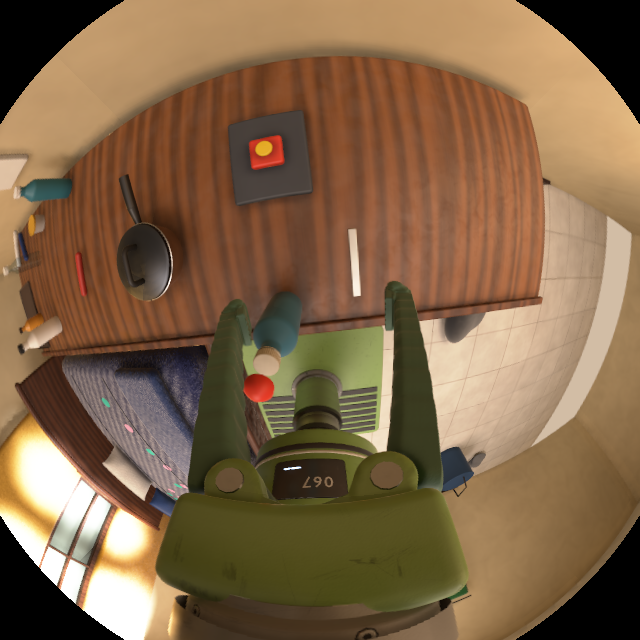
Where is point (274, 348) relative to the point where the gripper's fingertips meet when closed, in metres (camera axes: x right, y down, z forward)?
(-0.052, 0.048, 0.038)

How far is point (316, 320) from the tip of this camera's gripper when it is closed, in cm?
21.9

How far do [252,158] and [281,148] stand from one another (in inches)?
1.99

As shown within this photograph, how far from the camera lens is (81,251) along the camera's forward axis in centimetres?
35.5

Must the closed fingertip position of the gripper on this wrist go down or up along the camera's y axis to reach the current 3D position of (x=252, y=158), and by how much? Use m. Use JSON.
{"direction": "up", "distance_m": 0.253}

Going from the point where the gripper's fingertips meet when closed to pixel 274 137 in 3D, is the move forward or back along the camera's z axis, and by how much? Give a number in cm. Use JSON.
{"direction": "forward", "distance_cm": 4.8}

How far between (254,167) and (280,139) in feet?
0.214

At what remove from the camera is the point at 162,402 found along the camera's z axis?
716mm

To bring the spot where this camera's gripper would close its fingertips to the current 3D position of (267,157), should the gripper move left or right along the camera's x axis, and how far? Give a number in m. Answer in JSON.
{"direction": "left", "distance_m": 0.081}

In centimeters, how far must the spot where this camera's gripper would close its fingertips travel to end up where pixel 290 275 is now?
20.0

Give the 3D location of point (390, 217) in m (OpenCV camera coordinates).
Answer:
(0.130, -0.188, 0.372)

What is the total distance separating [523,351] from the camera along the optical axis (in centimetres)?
146.4

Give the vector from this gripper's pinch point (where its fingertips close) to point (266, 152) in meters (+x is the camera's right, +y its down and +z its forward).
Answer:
(-0.080, -0.249, 0.046)

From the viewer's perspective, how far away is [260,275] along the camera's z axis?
412 mm

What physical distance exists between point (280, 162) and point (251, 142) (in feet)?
0.216

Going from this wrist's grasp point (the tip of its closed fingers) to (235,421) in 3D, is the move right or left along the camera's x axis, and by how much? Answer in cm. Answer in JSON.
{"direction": "left", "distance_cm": 3.2}

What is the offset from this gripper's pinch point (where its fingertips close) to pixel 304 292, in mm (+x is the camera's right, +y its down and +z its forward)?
(-25, -39, 194)

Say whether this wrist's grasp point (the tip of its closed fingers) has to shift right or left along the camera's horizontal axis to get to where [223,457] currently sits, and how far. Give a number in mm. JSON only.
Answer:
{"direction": "left", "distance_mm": 29}

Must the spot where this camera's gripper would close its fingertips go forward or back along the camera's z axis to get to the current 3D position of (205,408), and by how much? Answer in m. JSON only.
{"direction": "back", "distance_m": 0.146}

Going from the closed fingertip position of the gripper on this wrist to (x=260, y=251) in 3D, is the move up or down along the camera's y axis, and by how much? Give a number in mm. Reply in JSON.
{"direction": "up", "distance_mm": 113}
